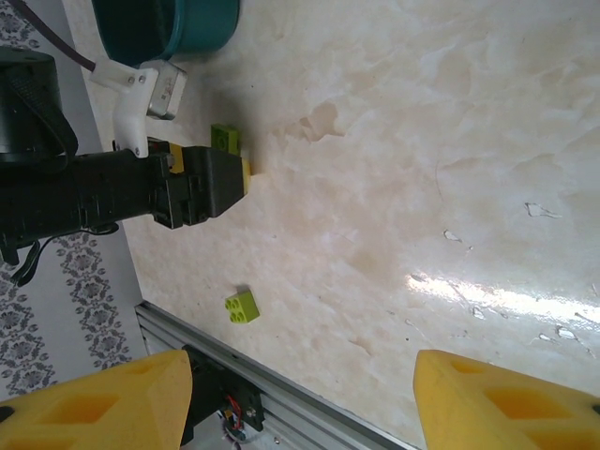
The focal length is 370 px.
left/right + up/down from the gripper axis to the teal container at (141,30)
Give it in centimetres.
17cm left, then 9cm up.
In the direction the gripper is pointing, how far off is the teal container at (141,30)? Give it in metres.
0.37m.
